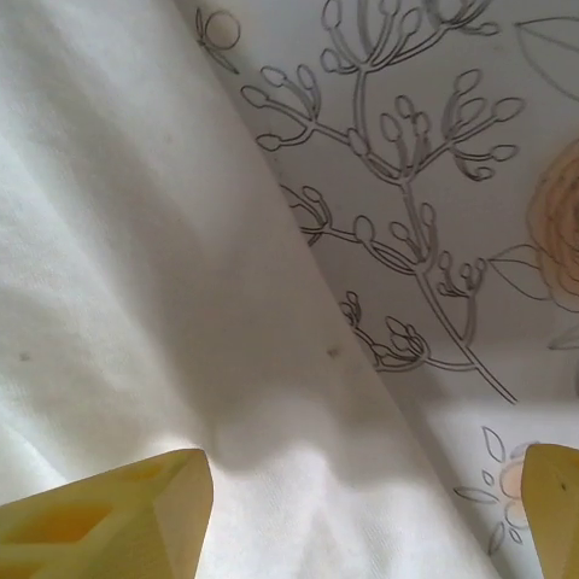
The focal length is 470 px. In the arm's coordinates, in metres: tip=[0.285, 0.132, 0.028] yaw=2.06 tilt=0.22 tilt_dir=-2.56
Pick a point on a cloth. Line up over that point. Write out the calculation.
Cloth: at (156, 314)
Going straight down, the gripper lands at: (368, 427)
Offset right in the image ≈ -0.046 m
Offset up in the image ≈ 0.029 m
Image right, in the arm's axes = (cos(yaw), sin(yaw)) = (cos(2.06), sin(2.06)) = (-0.470, 0.883)
Image up, in the arm's axes = (-sin(yaw), cos(yaw)) = (-0.883, -0.470)
Move = offset right × image right + offset up × image up = -0.046 × (-0.470, 0.883) + 0.029 × (-0.883, -0.470) = (-0.004, -0.054) m
Goal = tip + move = (0.285, 0.132) + (-0.004, -0.054) = (0.281, 0.078) m
Length of the move = √((-0.004)² + (-0.054)²) = 0.054 m
Lined up to begin with (within 0.02 m)? 0.054 ≥ 0.02, so no
